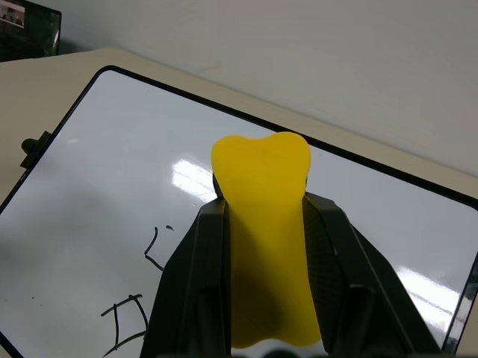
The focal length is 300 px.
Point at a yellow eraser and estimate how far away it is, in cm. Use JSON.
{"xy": [261, 173], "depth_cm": 9.9}
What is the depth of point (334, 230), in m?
0.073
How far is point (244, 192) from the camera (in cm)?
9.6
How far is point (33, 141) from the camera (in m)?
0.236
